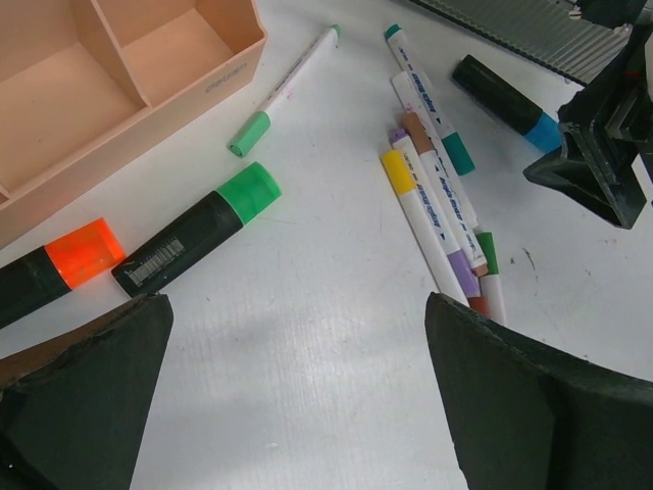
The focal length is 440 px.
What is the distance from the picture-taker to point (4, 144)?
21.0 centimetres

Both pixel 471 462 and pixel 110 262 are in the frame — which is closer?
pixel 471 462

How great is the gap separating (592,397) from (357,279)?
8.61 inches

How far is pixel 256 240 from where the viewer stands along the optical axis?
269 mm

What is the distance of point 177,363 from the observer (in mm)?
238

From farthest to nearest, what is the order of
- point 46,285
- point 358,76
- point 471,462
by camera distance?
point 358,76
point 46,285
point 471,462

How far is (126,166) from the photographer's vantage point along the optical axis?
253 mm

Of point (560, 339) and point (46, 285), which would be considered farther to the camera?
point (560, 339)

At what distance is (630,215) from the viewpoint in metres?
0.268

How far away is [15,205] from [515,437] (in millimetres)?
219

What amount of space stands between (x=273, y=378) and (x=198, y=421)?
0.047 m

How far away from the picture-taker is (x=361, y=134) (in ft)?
1.021

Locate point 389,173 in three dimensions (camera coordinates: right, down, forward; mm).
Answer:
(43, -49, 308)

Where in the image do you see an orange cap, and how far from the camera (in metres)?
[86,254], 0.221 metres

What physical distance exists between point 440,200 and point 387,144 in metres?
0.054

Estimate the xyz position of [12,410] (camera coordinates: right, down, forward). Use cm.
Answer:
(-5.0, 2.6, 6.6)

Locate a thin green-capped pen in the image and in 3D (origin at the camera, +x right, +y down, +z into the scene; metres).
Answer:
(285, 87), at (-0.027, -0.103, 0.288)

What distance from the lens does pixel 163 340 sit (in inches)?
5.60

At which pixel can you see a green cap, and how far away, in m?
[249, 193], 0.258 m

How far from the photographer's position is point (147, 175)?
25.6 centimetres
